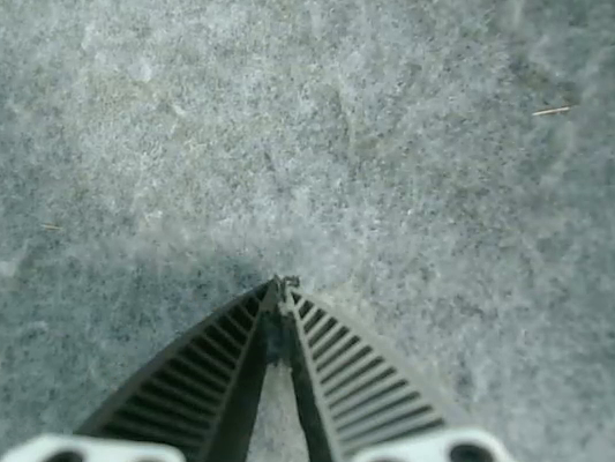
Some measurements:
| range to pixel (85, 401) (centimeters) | 13 |
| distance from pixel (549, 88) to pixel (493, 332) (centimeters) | 6 |
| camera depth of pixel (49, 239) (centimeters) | 14 |
